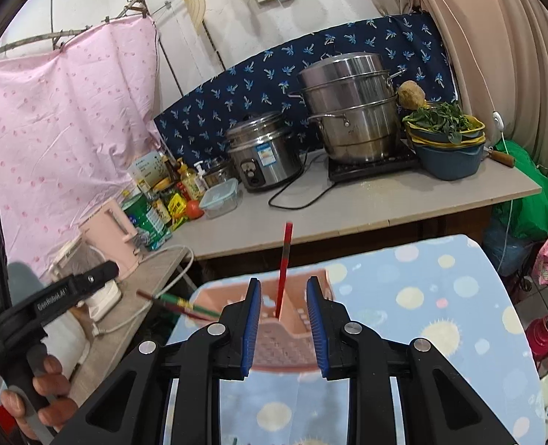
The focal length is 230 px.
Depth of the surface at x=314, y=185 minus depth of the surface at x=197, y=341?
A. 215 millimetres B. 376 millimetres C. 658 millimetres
C.

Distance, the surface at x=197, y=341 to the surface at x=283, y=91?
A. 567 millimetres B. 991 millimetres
B.

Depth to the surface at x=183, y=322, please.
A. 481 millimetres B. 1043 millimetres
A.

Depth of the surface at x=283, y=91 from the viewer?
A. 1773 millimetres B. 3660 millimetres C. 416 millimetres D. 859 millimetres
D.

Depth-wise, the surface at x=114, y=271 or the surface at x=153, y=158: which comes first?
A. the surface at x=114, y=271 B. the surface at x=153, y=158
A.

